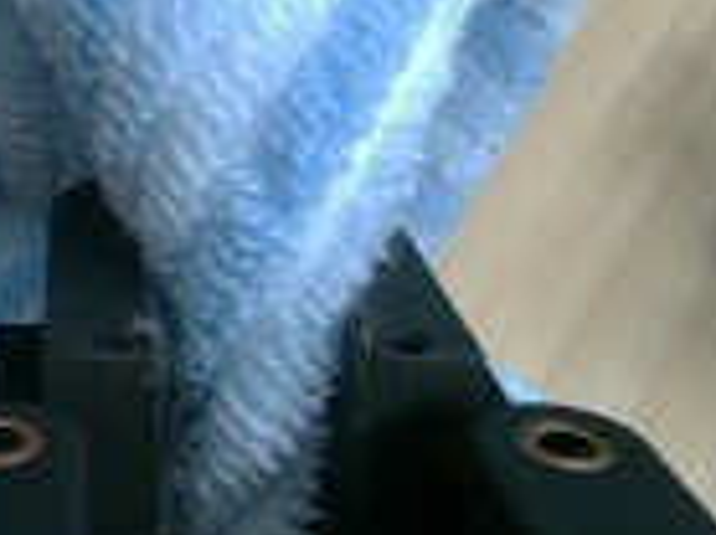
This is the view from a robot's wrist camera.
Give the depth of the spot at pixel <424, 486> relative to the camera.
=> 8.3 centimeters
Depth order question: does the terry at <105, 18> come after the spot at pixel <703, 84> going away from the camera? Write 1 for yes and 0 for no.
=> 0
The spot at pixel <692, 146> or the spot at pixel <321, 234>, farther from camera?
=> the spot at pixel <692, 146>
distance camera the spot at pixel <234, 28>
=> 8.3 centimeters
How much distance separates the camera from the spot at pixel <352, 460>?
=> 8.3 centimeters
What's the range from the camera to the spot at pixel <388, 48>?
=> 8.6 centimeters
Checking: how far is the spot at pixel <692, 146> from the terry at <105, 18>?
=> 38.5 centimeters
